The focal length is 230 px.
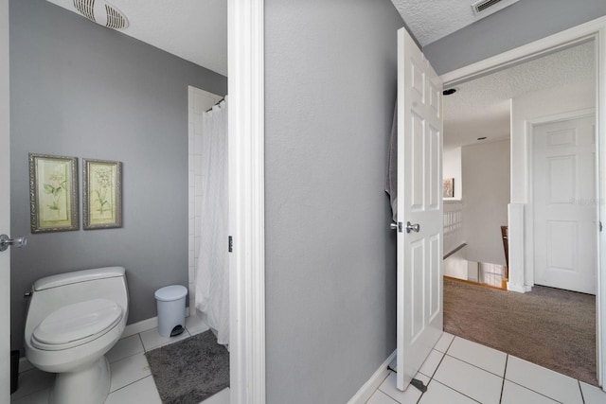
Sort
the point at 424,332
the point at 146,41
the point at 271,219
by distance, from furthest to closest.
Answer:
1. the point at 146,41
2. the point at 424,332
3. the point at 271,219

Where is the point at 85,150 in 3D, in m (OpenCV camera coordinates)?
(-1.61, -0.38, 1.68)

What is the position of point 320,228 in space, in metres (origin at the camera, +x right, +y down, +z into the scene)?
(0.08, 0.12, 1.00)

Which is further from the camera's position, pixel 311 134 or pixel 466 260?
pixel 466 260

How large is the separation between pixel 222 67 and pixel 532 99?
3.56 m

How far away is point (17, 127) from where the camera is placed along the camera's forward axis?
4.77 ft

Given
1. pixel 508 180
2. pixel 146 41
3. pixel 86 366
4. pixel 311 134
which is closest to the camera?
pixel 311 134

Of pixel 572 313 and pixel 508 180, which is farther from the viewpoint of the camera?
pixel 508 180

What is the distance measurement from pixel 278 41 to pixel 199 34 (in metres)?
1.48

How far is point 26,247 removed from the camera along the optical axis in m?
1.48

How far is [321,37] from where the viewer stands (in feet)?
3.28

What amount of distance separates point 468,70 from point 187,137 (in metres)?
2.41

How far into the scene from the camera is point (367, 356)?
4.27ft

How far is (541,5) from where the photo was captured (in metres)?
1.41

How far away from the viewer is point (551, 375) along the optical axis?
142 centimetres

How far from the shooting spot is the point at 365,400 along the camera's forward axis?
1.25 meters

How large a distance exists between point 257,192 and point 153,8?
71.0 inches

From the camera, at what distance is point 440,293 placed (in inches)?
72.0

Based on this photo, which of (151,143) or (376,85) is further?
(151,143)

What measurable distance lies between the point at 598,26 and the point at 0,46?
2.81 m

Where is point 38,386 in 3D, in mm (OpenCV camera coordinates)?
(-1593, 1111, 1368)

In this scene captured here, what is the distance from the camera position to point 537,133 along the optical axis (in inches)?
111

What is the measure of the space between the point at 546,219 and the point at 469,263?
2.78 m
